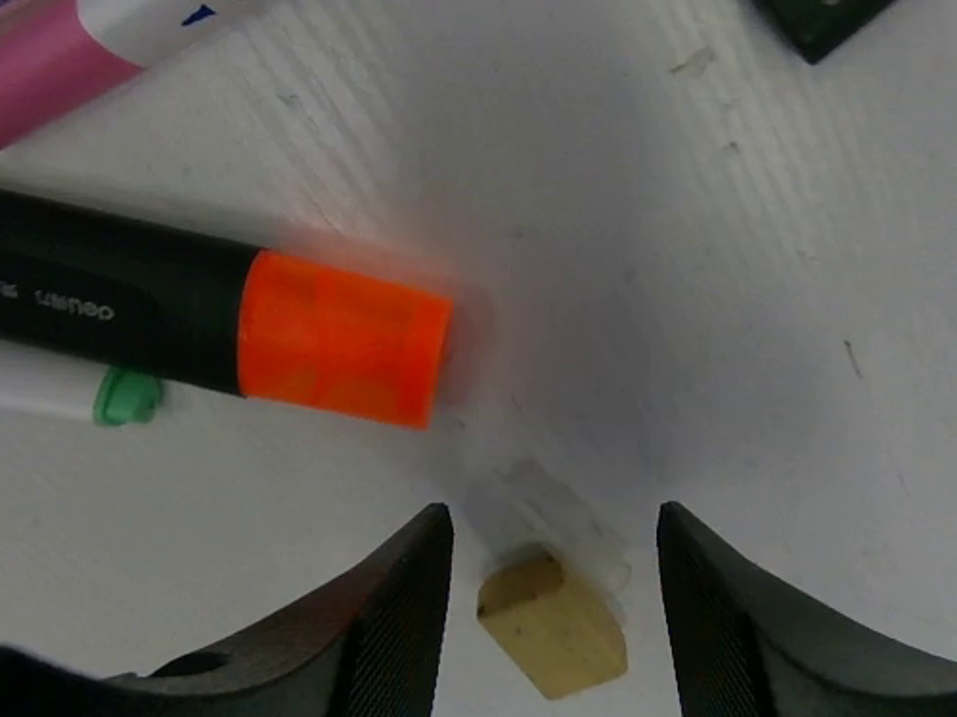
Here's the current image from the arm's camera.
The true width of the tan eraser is 24 mm.
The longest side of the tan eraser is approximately 36 mm.
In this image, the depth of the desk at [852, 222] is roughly 129 mm.
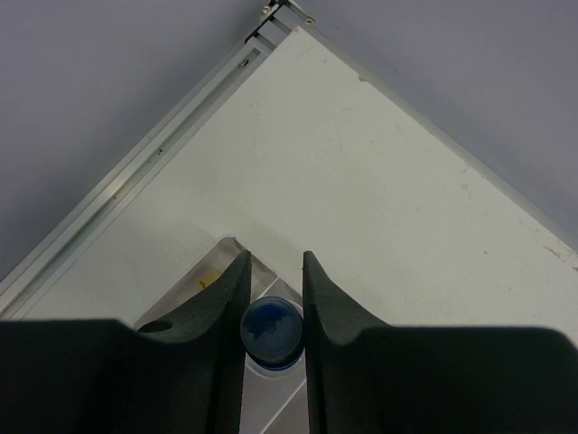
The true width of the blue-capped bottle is 19 mm.
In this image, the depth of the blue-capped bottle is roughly 107 mm.
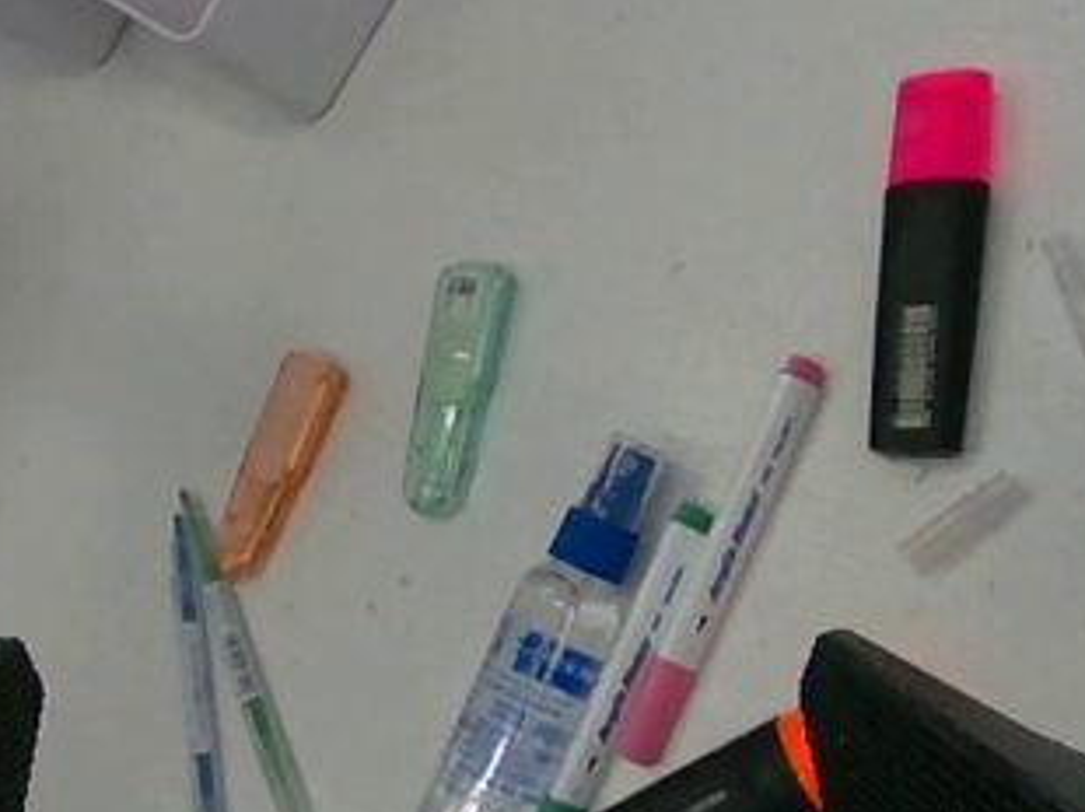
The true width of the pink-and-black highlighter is 26 mm.
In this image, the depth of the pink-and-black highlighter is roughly 357 mm.
